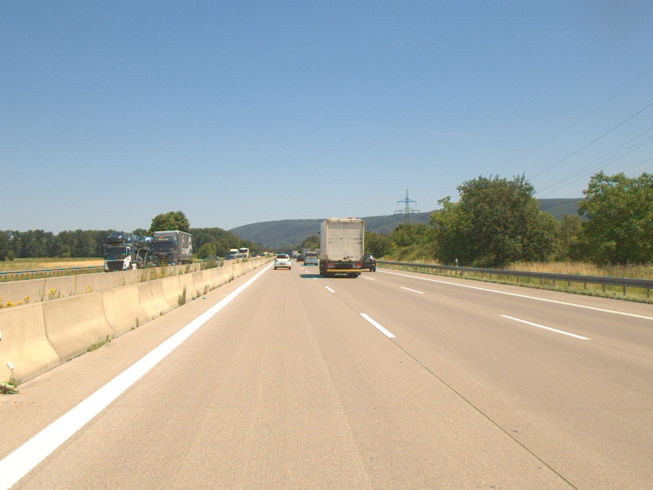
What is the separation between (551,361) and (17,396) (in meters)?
7.46

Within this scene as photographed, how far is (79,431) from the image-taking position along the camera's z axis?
669 cm

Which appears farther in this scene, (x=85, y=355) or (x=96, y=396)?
(x=85, y=355)

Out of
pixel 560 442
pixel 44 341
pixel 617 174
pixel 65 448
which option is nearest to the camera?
pixel 65 448

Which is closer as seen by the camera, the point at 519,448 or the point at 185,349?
the point at 519,448

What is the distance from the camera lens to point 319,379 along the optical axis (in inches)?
380

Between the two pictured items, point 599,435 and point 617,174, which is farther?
point 617,174

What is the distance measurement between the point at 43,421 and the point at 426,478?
12.1 ft

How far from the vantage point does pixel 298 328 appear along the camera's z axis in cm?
1628

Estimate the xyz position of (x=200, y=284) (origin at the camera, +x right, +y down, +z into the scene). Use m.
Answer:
(-4.83, 1.46, 29.98)

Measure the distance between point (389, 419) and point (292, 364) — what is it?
3.78 meters

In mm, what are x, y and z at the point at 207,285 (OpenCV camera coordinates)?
(-4892, 1571, 32088)

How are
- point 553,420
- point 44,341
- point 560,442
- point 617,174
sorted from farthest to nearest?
point 617,174 > point 44,341 > point 553,420 > point 560,442

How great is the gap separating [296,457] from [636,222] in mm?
59390

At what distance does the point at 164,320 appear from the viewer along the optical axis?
58.7 ft

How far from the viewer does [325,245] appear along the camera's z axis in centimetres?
5477

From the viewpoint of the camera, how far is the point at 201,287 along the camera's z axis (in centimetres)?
2989

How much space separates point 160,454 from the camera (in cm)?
604

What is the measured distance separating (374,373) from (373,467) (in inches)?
182

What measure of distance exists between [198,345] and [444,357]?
4.09 meters

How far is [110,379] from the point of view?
9501 millimetres

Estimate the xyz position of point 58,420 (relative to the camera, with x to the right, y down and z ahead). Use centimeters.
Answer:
(-246, 153, 714)

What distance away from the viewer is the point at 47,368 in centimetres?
1003
